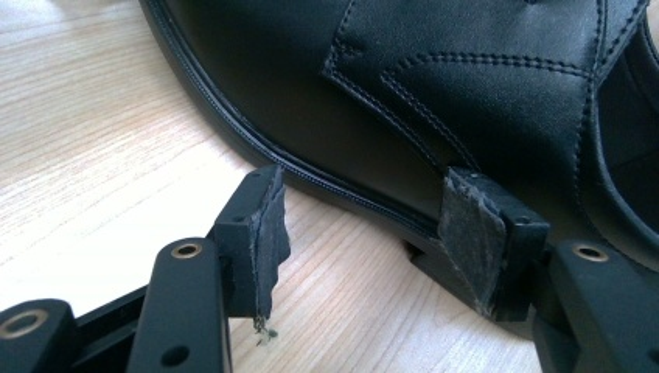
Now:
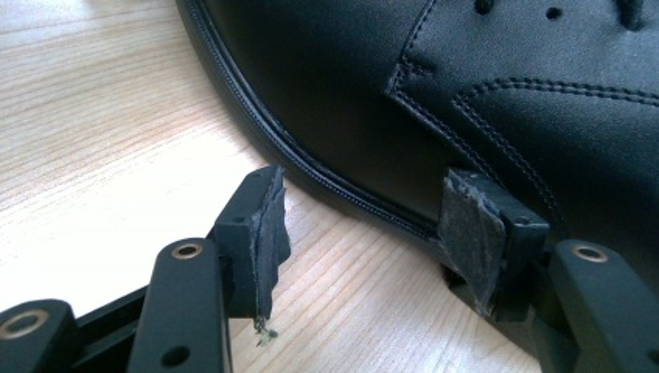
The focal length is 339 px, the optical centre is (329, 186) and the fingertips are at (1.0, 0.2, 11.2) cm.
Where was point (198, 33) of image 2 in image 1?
[159, 30]
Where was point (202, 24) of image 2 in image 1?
[163, 21]
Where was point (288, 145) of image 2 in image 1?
[247, 130]
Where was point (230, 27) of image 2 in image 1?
[187, 21]
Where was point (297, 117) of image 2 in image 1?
[252, 102]
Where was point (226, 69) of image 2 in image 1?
[186, 62]
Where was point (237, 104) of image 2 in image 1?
[198, 95]
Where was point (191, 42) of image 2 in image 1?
[156, 39]
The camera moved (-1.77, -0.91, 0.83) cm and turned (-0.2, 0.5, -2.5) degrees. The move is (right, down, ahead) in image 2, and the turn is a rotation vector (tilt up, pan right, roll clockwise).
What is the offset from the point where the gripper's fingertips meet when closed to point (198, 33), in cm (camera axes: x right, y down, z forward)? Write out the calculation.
In image 1: (159, 30)
Lens distortion: small
Without the rotation = (159, 30) rotated by (0.2, -0.5, 2.5) degrees = (162, 21)
Parallax in x = 162 - 198 = -36 px
Pixels from centre = 162 - 329 = -167 px
Depth = (focal length * move right - pixels from centre * move ahead) / parallax = (339 * (-1.77) - (-167) * 0.83) / (-36) = (-600.03 - (-138.61)) / (-36) = -461.42 / (-36) = 12.8 cm
Right of the camera = (x - centre x) * depth / focal length = (198 - 329) * 12.8 / 339 = -4.9 cm
Down from the camera = (y - centre y) * depth / focal length = (33 - 186) * 12.8 / 339 = -5.8 cm
Offset = (right, down, depth) - fingertips = (-4.9, -5.8, 12.8) - (1.0, 0.2, 11.2) = (-5.9, -6.0, 1.6) cm
Between the fingers? no
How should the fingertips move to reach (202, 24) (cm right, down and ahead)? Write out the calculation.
In image 1: (163, 21)
Lens distortion: small
Without the rotation = (163, 21) rotated by (0.2, -0.5, 2.5) degrees = (166, 12)
Parallax in x = 166 - 202 = -36 px
Pixels from centre = 166 - 329 = -163 px
Depth = (focal length * move right - pixels from centre * move ahead) / parallax = (339 * (-1.77) - (-163) * 0.83) / (-36) = (-600.03 - (-135.29)) / (-36) = -464.74 / (-36) = 12.9 cm
Right of the camera: about -4.9 cm
Down from the camera: about -6.3 cm
Offset = (right, down, depth) - fingertips = (-4.9, -6.3, 12.9) - (1.0, 0.2, 11.2) = (-5.9, -6.5, 1.7) cm
Between the fingers? no
